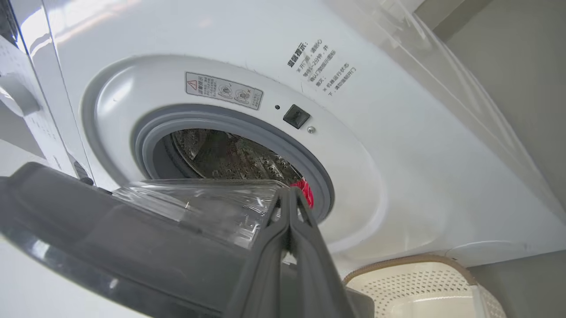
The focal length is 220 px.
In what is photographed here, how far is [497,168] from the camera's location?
21.7 cm

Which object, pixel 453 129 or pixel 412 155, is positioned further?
pixel 412 155

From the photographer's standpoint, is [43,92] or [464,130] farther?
[43,92]

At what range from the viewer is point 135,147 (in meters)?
0.348

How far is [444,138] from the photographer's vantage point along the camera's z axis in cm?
20.4

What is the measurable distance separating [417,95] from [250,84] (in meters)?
0.151

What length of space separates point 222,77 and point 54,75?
0.698 ft

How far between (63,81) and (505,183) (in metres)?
0.524

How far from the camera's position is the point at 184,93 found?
0.812ft

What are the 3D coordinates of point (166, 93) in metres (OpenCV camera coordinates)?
(-0.137, -0.099, 0.254)

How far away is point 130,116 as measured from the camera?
0.294 meters

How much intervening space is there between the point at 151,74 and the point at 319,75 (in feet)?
0.610

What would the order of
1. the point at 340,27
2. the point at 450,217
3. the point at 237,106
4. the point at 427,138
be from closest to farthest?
the point at 340,27 → the point at 427,138 → the point at 237,106 → the point at 450,217

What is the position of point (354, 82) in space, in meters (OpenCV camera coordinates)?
(0.060, -0.080, 0.180)

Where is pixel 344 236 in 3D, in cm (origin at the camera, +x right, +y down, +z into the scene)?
(12.0, 11.5, 42.3)

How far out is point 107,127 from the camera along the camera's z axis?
31.7 cm

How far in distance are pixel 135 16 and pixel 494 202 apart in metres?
0.425

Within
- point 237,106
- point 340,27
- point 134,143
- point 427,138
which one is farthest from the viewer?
point 134,143

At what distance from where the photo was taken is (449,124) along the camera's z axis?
0.192 meters

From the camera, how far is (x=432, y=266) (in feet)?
1.315

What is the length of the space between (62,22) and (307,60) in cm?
23.4

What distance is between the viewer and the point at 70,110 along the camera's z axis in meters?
0.287

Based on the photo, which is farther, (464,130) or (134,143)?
(134,143)
